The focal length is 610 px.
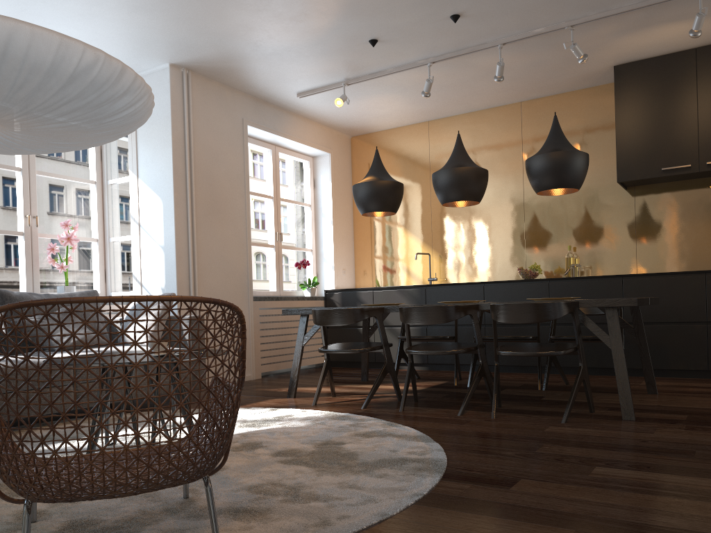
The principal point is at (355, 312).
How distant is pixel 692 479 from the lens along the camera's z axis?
2.26m

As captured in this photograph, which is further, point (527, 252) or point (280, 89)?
point (527, 252)

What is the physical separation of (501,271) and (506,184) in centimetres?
93

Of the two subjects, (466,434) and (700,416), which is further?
(700,416)

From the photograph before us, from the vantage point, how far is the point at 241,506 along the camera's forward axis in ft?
6.84

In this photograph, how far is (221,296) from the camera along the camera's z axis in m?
5.66

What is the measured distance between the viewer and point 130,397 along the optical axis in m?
2.79

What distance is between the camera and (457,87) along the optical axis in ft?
19.6

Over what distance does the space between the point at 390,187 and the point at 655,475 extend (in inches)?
118

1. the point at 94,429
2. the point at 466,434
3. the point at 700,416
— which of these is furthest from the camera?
the point at 700,416

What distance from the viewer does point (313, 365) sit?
7.09m

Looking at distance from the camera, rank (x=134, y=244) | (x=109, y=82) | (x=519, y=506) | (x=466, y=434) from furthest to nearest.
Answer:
(x=134, y=244)
(x=466, y=434)
(x=109, y=82)
(x=519, y=506)

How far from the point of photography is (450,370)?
246 inches

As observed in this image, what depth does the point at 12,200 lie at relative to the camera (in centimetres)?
4794

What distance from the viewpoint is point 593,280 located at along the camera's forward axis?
5.46 m

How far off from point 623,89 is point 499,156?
1.43 meters

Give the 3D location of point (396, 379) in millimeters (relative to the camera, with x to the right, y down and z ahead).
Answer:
(291, 474, 4319)

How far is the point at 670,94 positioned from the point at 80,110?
193 inches

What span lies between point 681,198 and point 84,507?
5.61 m

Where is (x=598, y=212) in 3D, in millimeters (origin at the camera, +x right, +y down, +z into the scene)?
(2410, -997, 6081)

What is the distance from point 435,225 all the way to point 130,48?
3.62m

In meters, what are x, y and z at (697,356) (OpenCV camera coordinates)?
(2.81, 0.36, 5.04)
